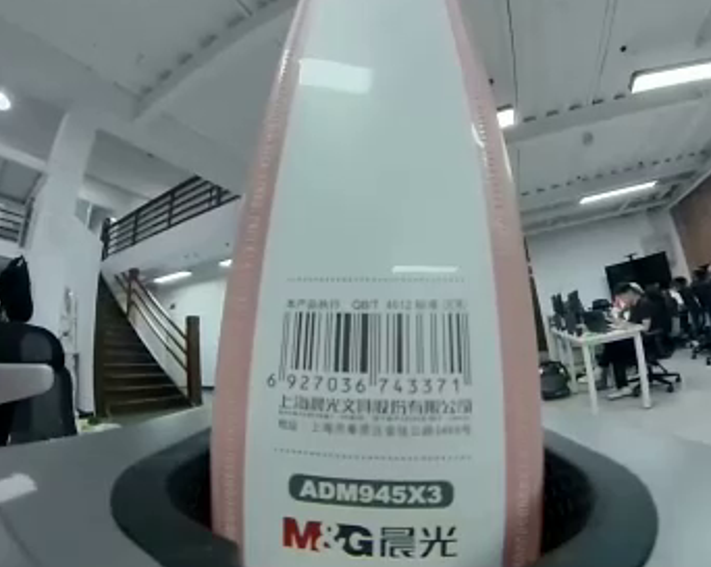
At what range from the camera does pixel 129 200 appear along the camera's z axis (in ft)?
22.041

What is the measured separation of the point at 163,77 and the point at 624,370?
15.882ft

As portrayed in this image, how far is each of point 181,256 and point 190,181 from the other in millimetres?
1506

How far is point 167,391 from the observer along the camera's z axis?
4361 mm

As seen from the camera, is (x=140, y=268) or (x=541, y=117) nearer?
(x=541, y=117)

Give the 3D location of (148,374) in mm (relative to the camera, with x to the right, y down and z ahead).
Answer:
(-3139, 1456, 4378)

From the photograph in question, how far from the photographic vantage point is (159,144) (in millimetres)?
2260

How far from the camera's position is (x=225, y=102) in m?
2.186

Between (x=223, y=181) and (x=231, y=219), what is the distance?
1888 mm

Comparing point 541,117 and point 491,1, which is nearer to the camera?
point 491,1

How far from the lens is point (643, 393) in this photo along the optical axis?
2112mm

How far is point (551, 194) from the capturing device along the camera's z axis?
4.010 m

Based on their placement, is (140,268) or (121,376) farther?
(140,268)

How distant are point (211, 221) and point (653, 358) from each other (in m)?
6.103

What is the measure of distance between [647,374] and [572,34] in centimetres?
332.4

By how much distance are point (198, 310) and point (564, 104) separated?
6770 millimetres

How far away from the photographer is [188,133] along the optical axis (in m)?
2.459

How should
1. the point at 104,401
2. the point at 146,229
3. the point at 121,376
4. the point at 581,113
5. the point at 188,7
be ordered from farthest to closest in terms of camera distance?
the point at 146,229 > the point at 121,376 > the point at 104,401 > the point at 581,113 > the point at 188,7

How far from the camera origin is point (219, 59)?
1.558 m

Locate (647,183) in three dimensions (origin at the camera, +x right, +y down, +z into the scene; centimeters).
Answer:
(404.2, -125.9, 319.4)

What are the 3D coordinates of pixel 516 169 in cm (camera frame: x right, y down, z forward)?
(201.8, -139.7, 346.6)

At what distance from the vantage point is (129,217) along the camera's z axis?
6430mm

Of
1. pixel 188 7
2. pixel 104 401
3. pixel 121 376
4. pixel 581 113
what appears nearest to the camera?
pixel 188 7
